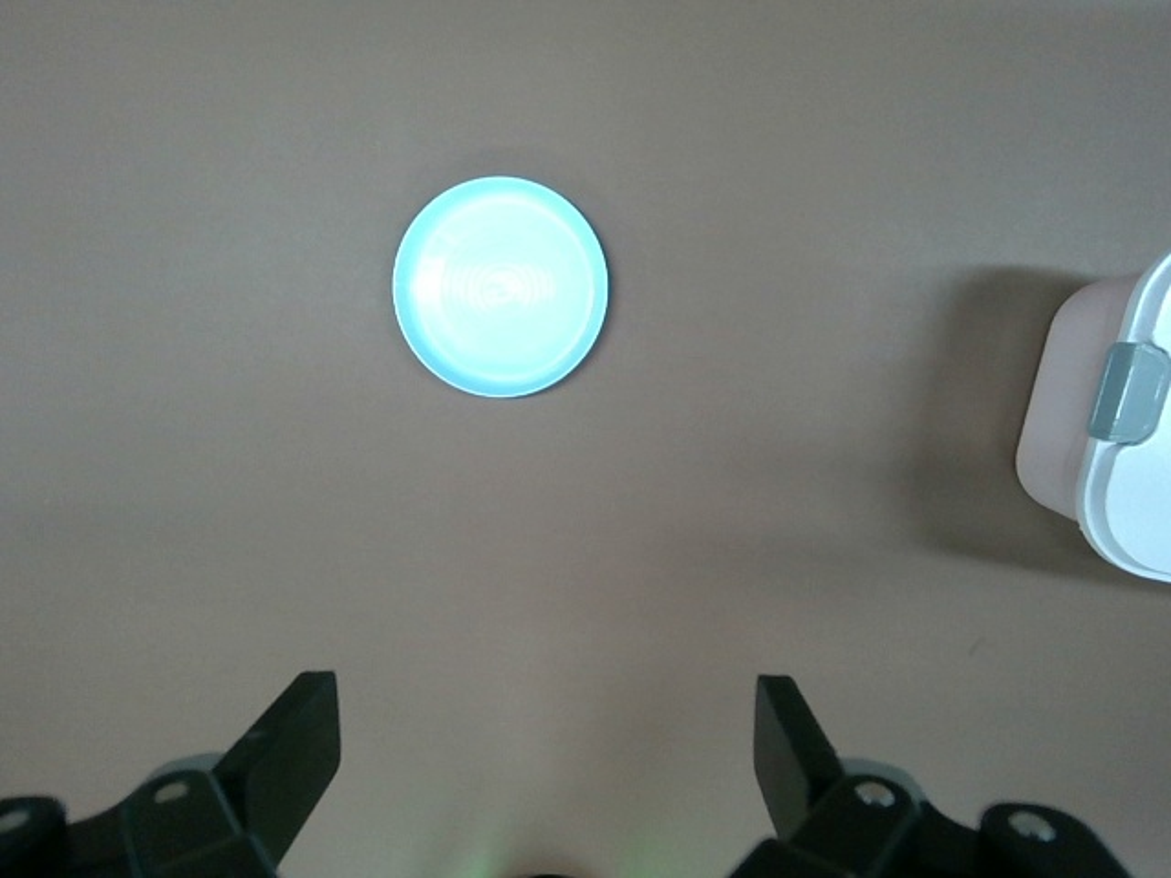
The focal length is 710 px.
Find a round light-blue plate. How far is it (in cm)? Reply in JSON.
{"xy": [498, 286], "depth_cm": 61.5}
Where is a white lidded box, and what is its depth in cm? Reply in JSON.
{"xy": [1135, 496], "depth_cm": 46.8}
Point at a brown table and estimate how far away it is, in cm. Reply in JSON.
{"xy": [222, 551], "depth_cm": 66.8}
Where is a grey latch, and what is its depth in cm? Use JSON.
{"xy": [1129, 392], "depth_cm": 45.6}
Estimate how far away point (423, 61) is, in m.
0.598
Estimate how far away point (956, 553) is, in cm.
63.6
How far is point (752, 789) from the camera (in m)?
0.677
